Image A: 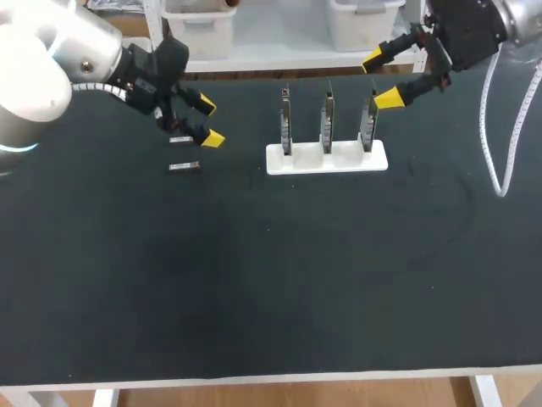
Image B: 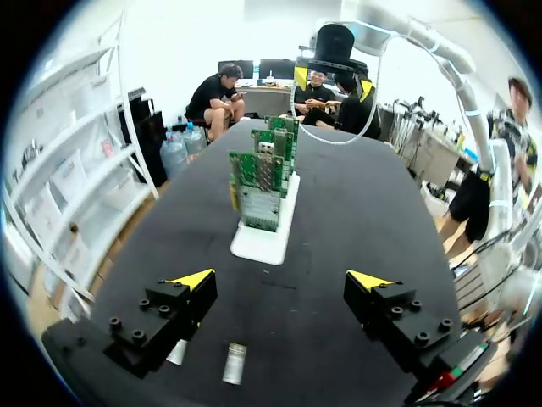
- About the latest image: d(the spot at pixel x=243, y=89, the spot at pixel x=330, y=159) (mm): 2283
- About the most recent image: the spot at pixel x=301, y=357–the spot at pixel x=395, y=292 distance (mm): 178
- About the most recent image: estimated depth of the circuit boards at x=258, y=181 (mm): 201
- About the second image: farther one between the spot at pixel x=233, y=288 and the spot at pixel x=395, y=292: spot at pixel x=233, y=288
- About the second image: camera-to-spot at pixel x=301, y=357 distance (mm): 161
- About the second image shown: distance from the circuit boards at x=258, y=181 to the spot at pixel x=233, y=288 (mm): 151
